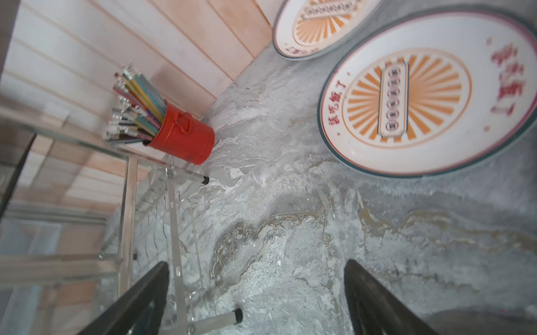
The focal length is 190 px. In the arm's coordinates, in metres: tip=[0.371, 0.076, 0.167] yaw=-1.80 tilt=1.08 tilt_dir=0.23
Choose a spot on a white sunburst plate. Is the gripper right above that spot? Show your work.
White sunburst plate: pixel (428, 100)
Going straight down, the gripper lands at: (344, 263)
Offset right in the picture ≈ 0.114 m
Offset up in the picture ≈ 0.143 m
Picture right, in the arm's axes = (cos(yaw), sin(yaw)) = (cos(-1.80), sin(-1.80)) = (-0.227, -0.974)
Picture up, in the arm's axes = (-sin(yaw), cos(yaw)) = (0.974, -0.227)
Move = offset right · picture right + offset up · picture up = 0.114 · (-0.227, -0.974) + 0.143 · (0.974, -0.227) = (0.113, -0.143) m
Goal = tip + move = (0.371, 0.076) + (0.113, -0.143) = (0.484, -0.067) m
Length of the move = √(0.113² + (-0.143)²) = 0.182 m
Lined up (within 0.02 m)? 0.182 ≥ 0.02, so no
